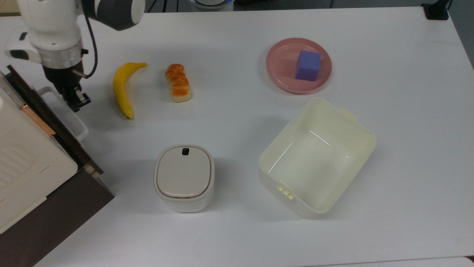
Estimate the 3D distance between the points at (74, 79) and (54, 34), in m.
0.124
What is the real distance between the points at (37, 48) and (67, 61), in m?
0.052
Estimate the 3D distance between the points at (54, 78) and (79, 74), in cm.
4.5
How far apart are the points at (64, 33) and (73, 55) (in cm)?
5.4
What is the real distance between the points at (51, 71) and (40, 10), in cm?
14.9
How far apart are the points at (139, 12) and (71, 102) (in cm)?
27.9
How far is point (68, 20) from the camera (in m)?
0.557
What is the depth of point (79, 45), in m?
0.617
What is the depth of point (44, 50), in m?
0.583
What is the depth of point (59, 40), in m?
0.575
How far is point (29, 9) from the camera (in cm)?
51.7
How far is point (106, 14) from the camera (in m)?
0.589
